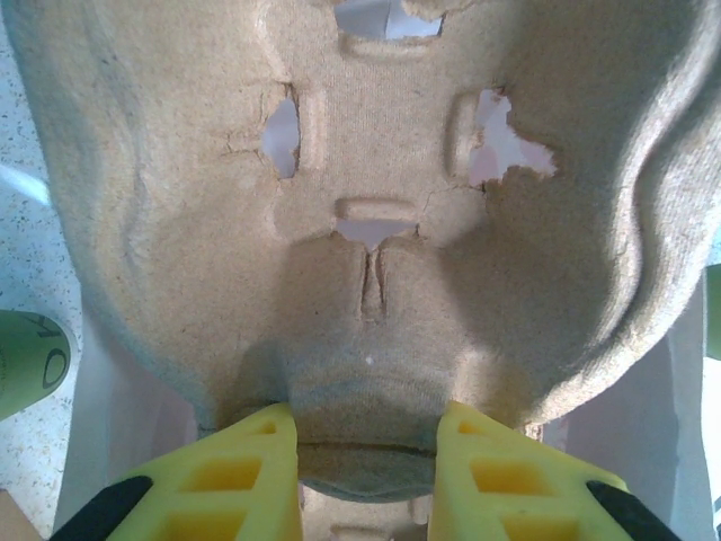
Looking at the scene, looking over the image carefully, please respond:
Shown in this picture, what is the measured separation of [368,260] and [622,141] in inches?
2.06

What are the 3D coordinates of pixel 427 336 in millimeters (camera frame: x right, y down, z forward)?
(13, 13, 87)

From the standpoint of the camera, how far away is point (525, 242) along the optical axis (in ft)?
0.30

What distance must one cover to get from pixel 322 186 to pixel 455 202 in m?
0.03

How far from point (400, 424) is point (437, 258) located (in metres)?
0.04

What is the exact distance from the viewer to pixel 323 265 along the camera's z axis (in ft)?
0.33

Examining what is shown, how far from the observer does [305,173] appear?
105 millimetres

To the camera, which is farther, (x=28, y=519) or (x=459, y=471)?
(x=28, y=519)

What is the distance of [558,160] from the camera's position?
0.08 meters

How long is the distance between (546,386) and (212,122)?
81 mm

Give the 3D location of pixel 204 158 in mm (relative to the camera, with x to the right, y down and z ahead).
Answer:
(-31, -22, 86)

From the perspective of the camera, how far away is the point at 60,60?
0.06 m

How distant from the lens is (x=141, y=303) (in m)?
0.08

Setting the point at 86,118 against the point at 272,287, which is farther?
the point at 272,287

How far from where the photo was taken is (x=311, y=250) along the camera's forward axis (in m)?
0.10

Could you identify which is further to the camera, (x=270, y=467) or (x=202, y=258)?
(x=202, y=258)

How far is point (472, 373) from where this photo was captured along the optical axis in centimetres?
8.9

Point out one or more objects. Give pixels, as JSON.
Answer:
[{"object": "moulded pulp cup carrier", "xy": [373, 225]}]
